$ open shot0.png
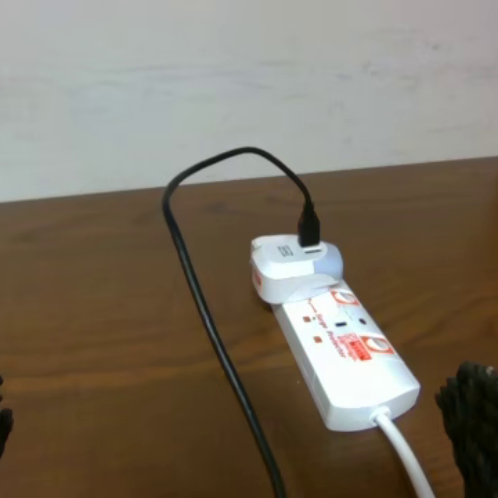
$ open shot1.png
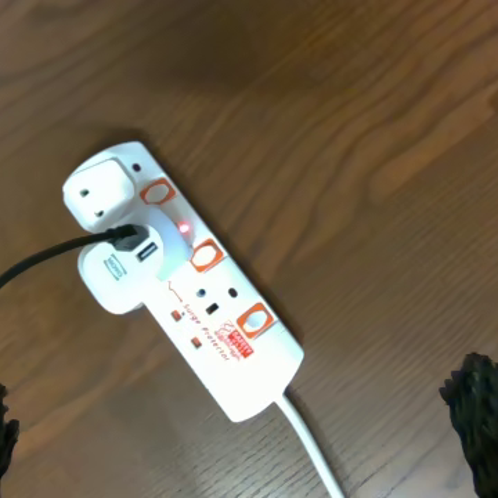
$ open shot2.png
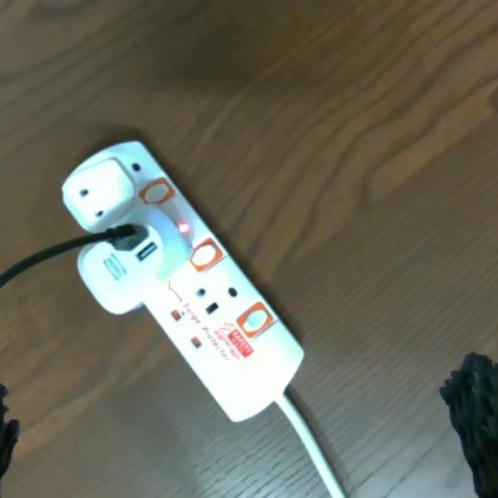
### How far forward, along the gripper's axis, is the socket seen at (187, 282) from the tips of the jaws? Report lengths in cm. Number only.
19.2

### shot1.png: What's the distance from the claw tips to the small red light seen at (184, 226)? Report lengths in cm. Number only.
21.7

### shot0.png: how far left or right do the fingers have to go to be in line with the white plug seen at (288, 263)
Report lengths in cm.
5.7 to the right

